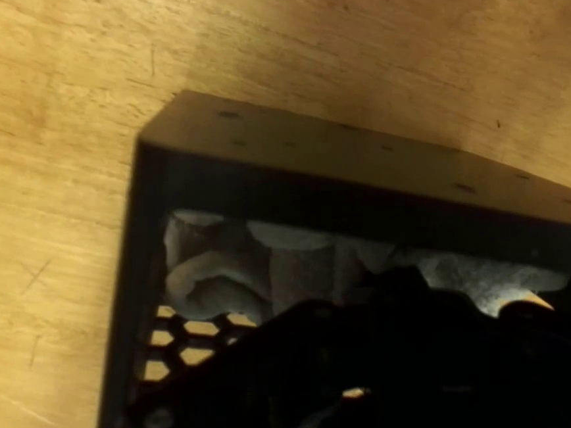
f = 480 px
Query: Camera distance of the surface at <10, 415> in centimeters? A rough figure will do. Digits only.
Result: 24
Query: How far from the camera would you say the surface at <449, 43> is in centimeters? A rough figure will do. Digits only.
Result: 21
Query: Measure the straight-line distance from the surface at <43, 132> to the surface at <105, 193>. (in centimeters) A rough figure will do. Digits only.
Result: 3
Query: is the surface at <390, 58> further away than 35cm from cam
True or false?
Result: false
